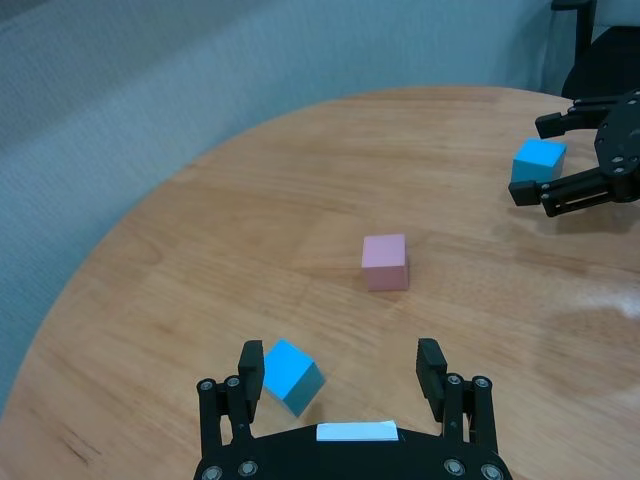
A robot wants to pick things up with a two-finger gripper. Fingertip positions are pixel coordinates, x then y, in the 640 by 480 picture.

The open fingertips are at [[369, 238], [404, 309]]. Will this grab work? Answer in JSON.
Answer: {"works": true}

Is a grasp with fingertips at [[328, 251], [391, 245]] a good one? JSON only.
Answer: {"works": false, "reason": "slips"}

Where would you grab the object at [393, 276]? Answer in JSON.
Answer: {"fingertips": [[354, 271], [423, 268]]}

